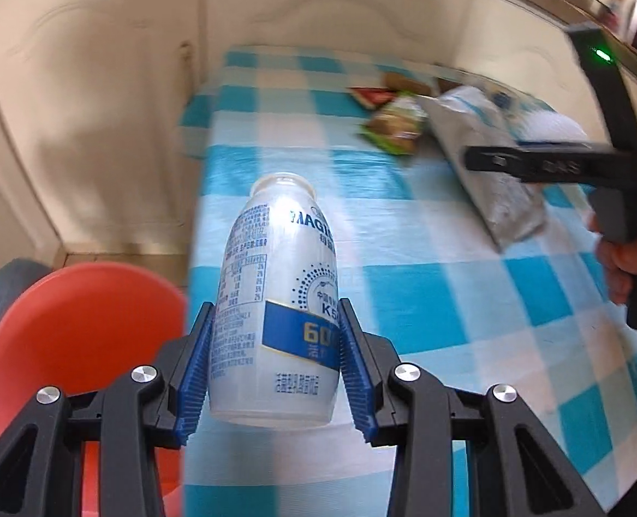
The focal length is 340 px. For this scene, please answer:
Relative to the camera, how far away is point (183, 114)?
0.476m

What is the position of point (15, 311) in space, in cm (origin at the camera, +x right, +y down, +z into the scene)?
(-25.4, 5.5, 19.7)

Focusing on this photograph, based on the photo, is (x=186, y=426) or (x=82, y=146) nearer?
(x=186, y=426)

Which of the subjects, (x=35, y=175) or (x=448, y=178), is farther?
(x=35, y=175)

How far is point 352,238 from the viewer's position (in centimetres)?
20.8

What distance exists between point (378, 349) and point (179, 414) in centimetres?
5.6

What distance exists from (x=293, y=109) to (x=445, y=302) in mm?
221

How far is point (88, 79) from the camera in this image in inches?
14.97

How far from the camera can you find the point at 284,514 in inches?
4.37

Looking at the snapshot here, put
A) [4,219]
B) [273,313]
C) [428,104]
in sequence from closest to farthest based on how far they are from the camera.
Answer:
[273,313] → [428,104] → [4,219]

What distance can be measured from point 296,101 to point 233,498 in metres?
0.323

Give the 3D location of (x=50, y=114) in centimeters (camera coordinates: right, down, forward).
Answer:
(-46.4, -24.4, 40.6)

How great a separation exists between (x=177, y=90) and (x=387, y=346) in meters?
0.508

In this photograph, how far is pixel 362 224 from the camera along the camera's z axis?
216mm

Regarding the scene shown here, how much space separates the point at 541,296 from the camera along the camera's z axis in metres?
0.206

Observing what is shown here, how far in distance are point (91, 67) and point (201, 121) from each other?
0.684 ft

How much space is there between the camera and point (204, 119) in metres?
0.462

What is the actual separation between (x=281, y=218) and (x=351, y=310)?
0.128ft

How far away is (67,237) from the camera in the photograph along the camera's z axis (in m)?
0.672

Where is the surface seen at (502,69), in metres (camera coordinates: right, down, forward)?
(0.359, -0.335, 0.484)

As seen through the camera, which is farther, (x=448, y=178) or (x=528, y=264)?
(x=448, y=178)

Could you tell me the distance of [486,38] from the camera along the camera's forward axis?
431 mm

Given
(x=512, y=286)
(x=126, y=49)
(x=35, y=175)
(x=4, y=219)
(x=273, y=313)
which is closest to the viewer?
(x=273, y=313)
